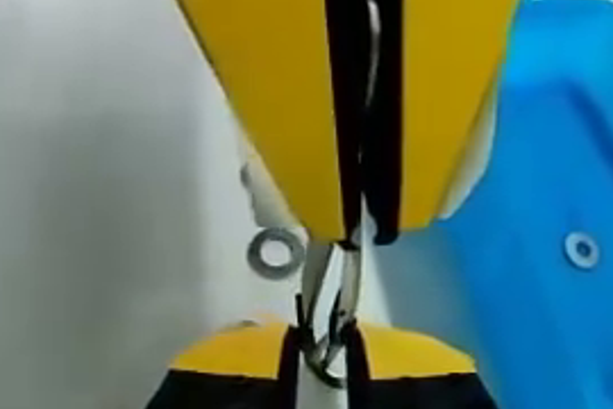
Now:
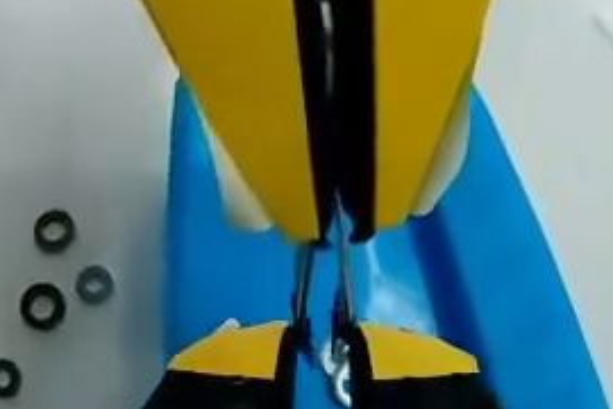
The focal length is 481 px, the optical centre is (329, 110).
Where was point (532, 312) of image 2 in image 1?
out of view
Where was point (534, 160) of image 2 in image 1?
out of view
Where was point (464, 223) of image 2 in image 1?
out of view
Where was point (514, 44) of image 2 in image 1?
out of view
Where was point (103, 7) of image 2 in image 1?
out of view
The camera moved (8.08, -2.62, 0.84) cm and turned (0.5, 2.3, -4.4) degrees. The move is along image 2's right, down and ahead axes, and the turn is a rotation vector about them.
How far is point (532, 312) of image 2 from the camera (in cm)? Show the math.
In image 1: out of view, so can't triangulate
Depth by eye ≈ 13.4 cm
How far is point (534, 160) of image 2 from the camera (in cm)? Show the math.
In image 1: out of view, so can't triangulate
Depth by eye ≈ 24.7 cm
